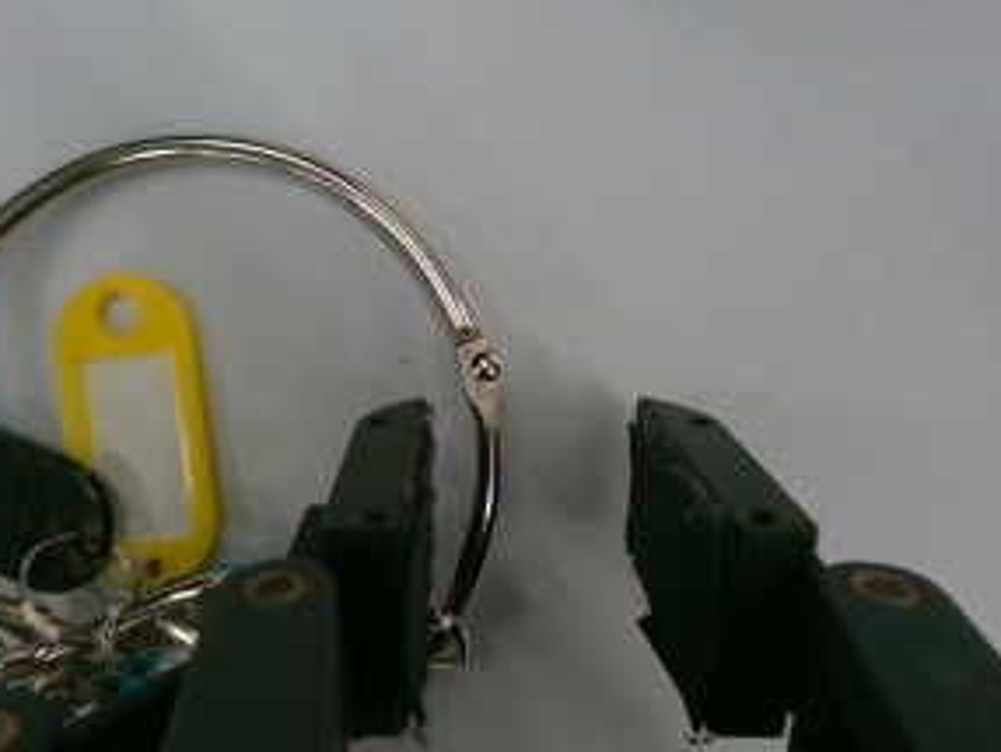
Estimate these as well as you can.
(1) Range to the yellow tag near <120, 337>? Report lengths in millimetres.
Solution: 119
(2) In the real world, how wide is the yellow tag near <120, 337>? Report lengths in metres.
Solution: 0.022
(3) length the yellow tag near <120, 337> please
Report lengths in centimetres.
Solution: 4.4
